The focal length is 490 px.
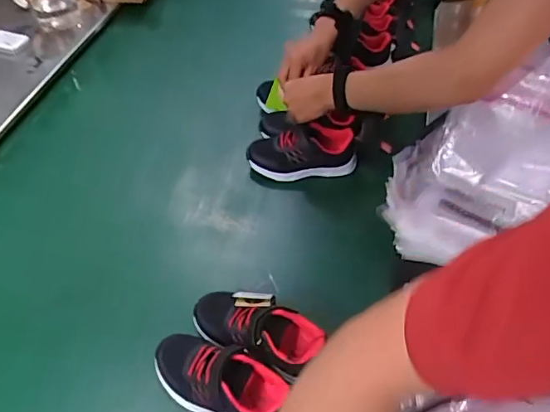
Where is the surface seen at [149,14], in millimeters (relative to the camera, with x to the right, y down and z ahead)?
(-355, -543, 1391)

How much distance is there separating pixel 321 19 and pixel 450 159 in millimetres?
381

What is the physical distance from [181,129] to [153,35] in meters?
0.274

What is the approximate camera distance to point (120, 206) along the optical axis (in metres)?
1.063

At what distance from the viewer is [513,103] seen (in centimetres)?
68.8

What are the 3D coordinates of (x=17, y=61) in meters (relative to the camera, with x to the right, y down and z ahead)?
(-0.585, -0.328, 1.113)

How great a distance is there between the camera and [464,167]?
0.703 meters

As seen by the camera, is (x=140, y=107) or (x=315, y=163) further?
(x=140, y=107)

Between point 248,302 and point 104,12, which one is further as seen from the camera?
point 104,12

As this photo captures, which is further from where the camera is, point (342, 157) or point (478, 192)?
point (342, 157)

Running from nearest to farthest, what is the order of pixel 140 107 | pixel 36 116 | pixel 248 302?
pixel 248 302
pixel 36 116
pixel 140 107

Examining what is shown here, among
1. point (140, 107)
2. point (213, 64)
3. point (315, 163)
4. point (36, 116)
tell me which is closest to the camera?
point (315, 163)

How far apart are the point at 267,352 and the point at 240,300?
0.259 ft

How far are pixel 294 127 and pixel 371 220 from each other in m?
0.213

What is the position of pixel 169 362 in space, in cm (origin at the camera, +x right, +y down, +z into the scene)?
(-13.2, 19.6, 61.2)

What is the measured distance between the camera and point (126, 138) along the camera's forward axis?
3.906 feet

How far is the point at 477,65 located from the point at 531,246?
37.8 centimetres

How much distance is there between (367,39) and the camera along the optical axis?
1107mm

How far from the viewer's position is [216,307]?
0.662m

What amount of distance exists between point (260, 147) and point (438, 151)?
0.316 meters

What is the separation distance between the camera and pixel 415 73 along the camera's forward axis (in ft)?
2.127

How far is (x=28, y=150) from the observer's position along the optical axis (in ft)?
3.212

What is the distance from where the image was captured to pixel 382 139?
34.78 inches
